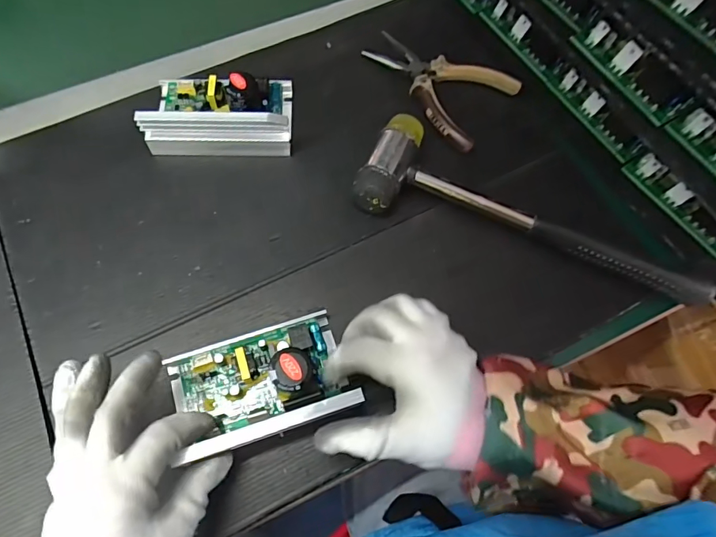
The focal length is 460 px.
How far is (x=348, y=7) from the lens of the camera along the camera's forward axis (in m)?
0.508

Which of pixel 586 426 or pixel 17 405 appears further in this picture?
pixel 17 405

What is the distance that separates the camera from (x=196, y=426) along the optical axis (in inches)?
11.21

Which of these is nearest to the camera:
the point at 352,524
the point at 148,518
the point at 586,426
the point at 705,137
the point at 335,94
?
the point at 148,518

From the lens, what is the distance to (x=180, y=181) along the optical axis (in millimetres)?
408

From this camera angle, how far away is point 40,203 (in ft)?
1.275

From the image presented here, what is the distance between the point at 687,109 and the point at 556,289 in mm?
181

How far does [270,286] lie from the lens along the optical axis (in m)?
0.380

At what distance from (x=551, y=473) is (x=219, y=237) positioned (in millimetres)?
296

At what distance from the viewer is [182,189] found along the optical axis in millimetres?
406

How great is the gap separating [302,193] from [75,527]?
29.2 centimetres

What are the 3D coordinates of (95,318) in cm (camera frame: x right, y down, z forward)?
(-21.2, 4.1, 35.5)

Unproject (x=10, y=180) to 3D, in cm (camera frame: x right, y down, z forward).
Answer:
(-31.5, -8.0, 39.2)

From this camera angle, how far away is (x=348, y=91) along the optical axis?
1.508 feet

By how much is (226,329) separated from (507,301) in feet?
0.767

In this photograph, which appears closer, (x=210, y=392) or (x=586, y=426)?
(x=586, y=426)

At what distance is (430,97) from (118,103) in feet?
0.996

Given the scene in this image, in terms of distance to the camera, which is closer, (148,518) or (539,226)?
(148,518)

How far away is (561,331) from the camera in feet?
1.305

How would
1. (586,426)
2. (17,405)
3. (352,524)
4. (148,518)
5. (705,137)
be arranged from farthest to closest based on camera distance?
(352,524) → (705,137) → (17,405) → (586,426) → (148,518)

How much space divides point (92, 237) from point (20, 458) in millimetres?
179

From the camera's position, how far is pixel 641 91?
404 millimetres

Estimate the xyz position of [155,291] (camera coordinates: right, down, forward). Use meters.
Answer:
(-0.168, 0.019, 0.368)
